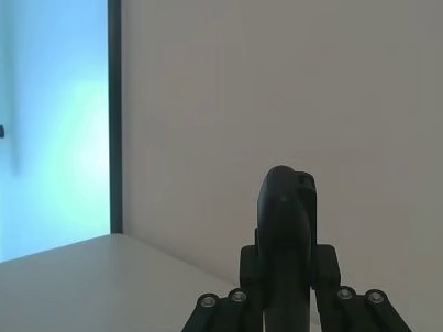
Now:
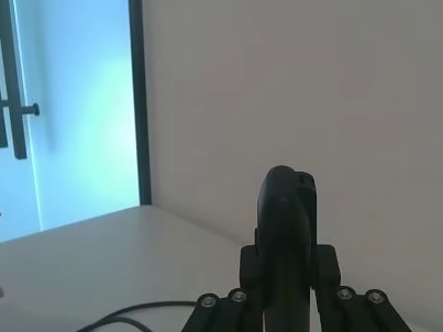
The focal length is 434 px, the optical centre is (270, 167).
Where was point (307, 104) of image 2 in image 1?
[284, 140]
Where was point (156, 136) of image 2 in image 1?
[130, 164]
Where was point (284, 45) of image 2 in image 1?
[263, 83]
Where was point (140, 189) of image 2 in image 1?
[111, 217]
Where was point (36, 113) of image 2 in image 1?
[1, 135]
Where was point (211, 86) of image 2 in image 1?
[189, 118]
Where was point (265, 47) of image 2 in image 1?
[244, 84]
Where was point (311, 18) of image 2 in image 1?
[290, 59]
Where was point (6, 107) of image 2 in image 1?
out of view
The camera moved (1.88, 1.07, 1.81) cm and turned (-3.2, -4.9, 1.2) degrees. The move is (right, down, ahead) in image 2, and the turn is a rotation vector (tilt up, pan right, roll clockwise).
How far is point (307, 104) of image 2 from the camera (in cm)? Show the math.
Same point in image 1: (284, 140)
Lens distortion: small
With the camera's turn undone = (284, 140) rotated by (3.2, 4.9, -1.2) degrees = (321, 115)
Disparity in x = 321 - 307 = 14 px
Pixels from centre = 321 - 270 = 51 px
Depth = (focal length * move right - pixels from centre * move ahead) / disparity = (434 * 1.88 - 51 * 1.81) / 14 = (815.92 - 92.31) / 14 = 723.61 / 14 = 51.7 cm
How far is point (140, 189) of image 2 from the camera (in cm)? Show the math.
Same point in image 1: (111, 217)
Lens distortion: small
With the camera's turn undone = (111, 217) rotated by (3.2, 4.9, -1.2) degrees = (153, 194)
Disparity in x = 153 - 140 = 13 px
Pixels from centre = 153 - 270 = -117 px
Depth = (focal length * move right - pixels from centre * move ahead) / disparity = (434 * 1.88 - (-117) * 1.81) / 13 = (815.92 - (-211.77)) / 13 = 1027.69 / 13 = 79.1 cm
